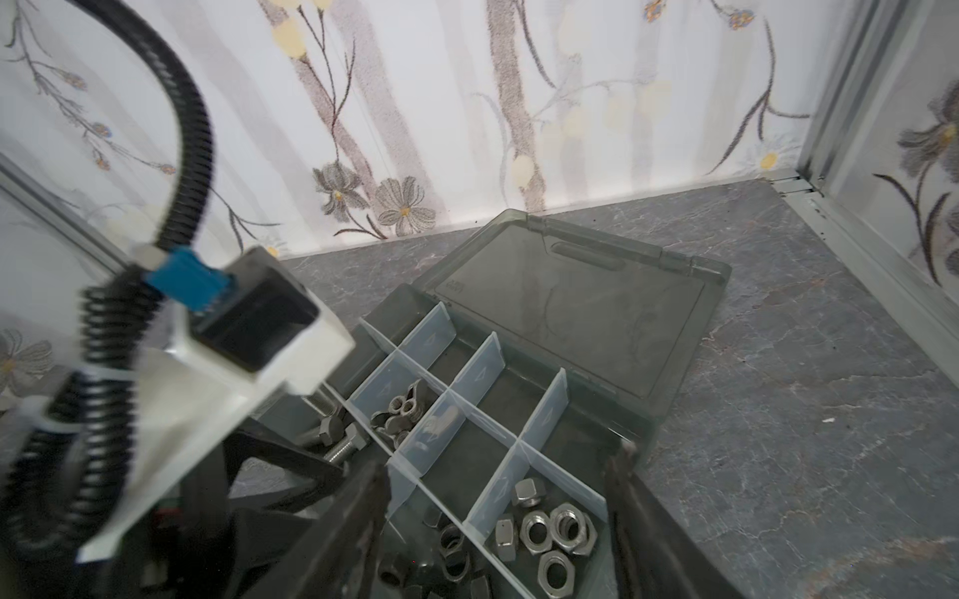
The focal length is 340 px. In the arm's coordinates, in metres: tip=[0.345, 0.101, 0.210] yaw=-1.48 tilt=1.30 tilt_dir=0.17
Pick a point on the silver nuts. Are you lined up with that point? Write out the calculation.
Silver nuts: pixel (557, 528)
Going straight down, the gripper lands: below the image
Offset right in the image: about 0.004 m
Offset up in the image: about 0.034 m
Image right, in the arm's axes = (cos(yaw), sin(yaw)) = (cos(-1.48), sin(-1.48)) = (0.091, -0.996)
Image up, in the arm's axes = (-sin(yaw), cos(yaw)) = (0.996, 0.091)
Move = offset right * image right + offset up * image up = 0.004 * (0.091, -0.996) + 0.034 * (0.996, 0.091) = (0.034, -0.001) m
Goal = tip + move = (0.345, 0.101) + (0.034, -0.001) = (0.379, 0.100) m
Length of the move = sqrt(0.034^2 + (-0.001)^2) = 0.034 m
Lined up (within 0.02 m)? 0.034 >= 0.02, so no
